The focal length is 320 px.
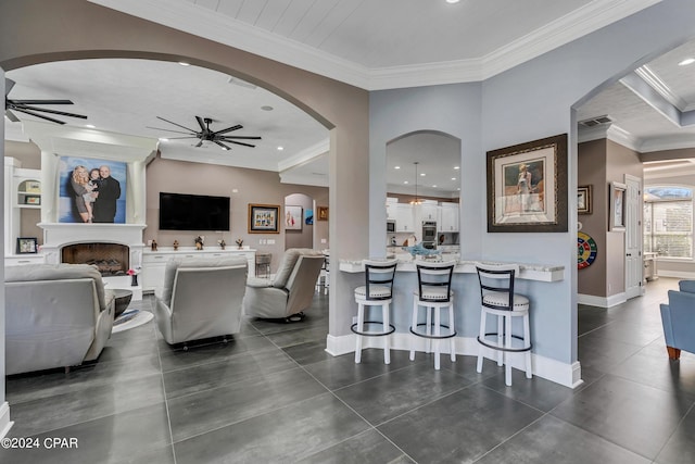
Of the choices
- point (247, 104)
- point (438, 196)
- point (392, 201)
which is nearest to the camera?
point (247, 104)

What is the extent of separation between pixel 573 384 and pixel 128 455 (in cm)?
332

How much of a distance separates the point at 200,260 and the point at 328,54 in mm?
2556

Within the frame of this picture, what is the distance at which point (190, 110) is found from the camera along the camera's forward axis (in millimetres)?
4797

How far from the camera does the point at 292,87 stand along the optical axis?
320 centimetres

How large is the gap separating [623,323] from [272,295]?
506cm

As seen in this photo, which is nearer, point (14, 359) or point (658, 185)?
point (14, 359)

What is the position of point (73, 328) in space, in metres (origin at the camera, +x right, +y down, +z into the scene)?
(-2.47, 0.87, 2.84)

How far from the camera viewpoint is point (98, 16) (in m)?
2.34

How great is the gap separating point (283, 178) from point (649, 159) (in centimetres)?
808

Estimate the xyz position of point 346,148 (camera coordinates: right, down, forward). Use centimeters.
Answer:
(-1, -94, 354)

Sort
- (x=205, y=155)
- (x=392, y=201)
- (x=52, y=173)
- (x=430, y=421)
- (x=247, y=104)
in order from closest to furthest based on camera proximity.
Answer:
(x=430, y=421)
(x=247, y=104)
(x=52, y=173)
(x=205, y=155)
(x=392, y=201)

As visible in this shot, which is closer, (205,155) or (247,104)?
(247,104)

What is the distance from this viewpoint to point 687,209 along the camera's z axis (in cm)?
888

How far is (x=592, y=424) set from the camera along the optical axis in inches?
84.7

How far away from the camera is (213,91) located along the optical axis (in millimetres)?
4172

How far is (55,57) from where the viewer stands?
2232mm

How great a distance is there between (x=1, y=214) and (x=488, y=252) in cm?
391

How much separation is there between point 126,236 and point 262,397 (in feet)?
17.6

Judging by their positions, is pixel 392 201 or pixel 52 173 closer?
pixel 52 173

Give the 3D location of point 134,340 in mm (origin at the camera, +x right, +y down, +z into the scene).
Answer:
(-2598, 1322, 3842)

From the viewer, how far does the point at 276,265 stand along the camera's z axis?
8531mm

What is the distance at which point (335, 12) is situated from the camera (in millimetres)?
2674
